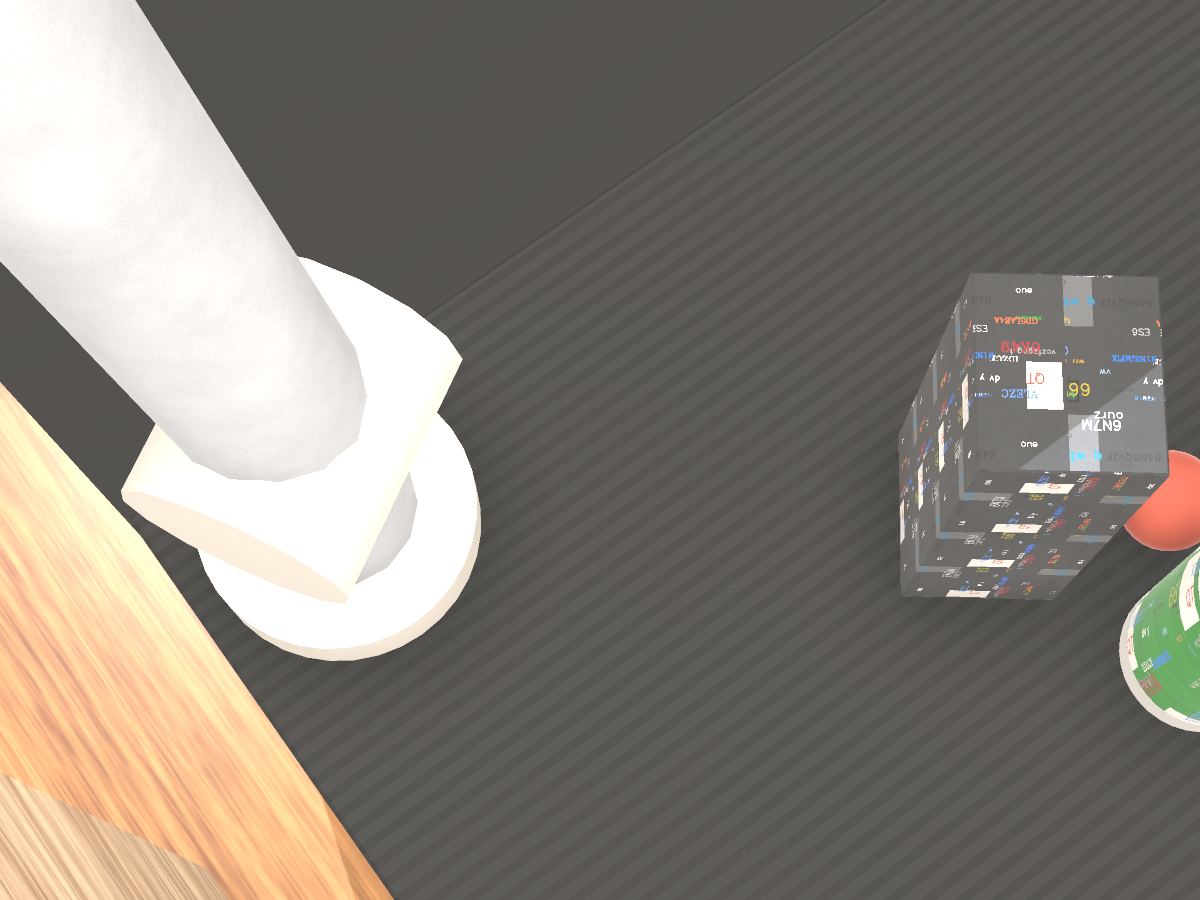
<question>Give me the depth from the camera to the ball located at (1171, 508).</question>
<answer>approx. 847 millimeters</answer>
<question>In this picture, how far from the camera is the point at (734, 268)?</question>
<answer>approx. 923 millimeters</answer>
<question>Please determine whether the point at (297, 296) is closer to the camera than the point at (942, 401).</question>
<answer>yes</answer>
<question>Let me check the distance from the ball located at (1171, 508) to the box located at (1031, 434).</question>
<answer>approx. 179 millimeters</answer>
